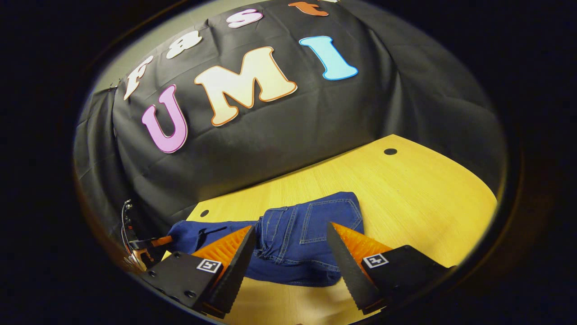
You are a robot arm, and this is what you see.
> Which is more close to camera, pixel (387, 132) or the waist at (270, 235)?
The waist at (270, 235).
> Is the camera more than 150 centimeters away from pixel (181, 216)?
No.
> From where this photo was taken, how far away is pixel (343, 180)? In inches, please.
Approx. 18 inches.
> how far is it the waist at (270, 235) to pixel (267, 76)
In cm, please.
Approx. 60 centimeters.
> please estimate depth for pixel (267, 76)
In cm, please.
Approx. 46 centimeters.
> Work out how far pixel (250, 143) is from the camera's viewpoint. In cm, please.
Approx. 55 centimeters.
